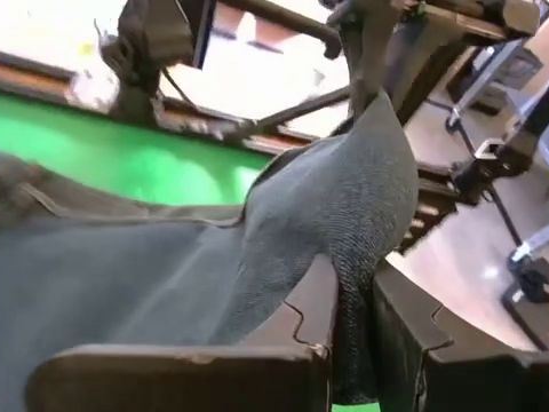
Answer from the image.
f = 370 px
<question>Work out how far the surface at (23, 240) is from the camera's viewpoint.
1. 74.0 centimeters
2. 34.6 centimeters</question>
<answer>2</answer>
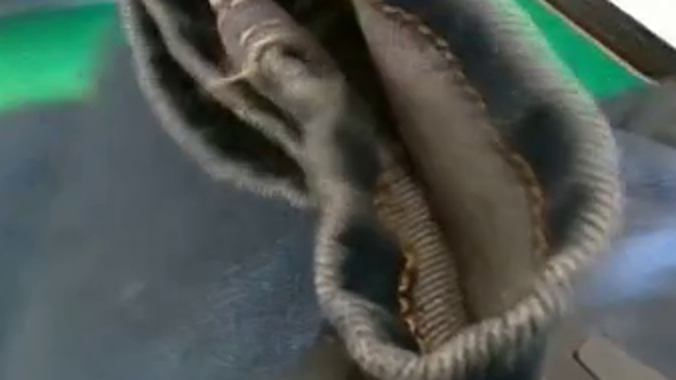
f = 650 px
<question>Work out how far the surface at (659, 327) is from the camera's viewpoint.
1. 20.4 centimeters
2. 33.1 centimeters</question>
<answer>2</answer>
